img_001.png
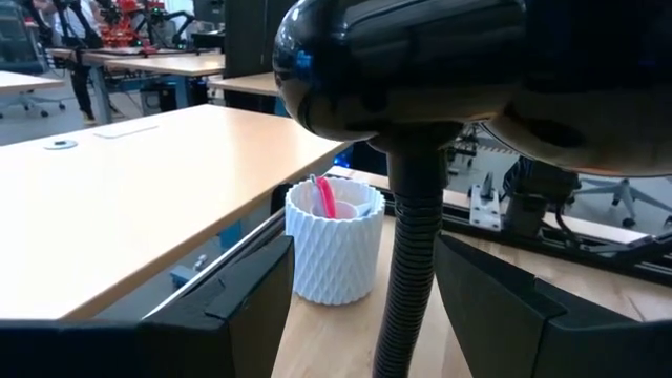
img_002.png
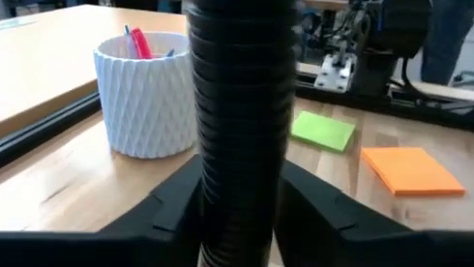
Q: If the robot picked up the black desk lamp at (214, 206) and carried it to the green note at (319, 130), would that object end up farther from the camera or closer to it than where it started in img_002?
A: farther
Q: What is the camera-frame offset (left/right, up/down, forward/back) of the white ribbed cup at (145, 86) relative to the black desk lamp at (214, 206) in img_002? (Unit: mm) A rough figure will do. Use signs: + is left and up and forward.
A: (64, 49, 230)
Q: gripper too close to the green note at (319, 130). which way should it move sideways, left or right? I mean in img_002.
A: left
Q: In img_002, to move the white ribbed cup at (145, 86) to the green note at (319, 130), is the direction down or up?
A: down
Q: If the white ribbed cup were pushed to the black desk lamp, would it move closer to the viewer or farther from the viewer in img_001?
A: closer
